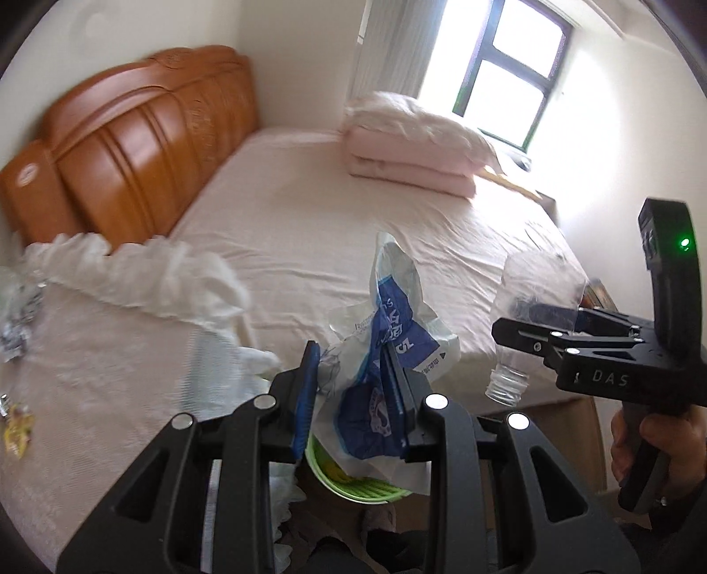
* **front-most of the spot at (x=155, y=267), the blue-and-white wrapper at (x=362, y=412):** blue-and-white wrapper at (x=362, y=412)
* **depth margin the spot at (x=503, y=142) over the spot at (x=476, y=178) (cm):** 60
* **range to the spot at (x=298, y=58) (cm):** 114
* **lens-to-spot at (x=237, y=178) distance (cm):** 99
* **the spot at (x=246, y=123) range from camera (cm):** 121
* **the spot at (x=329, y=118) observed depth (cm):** 146
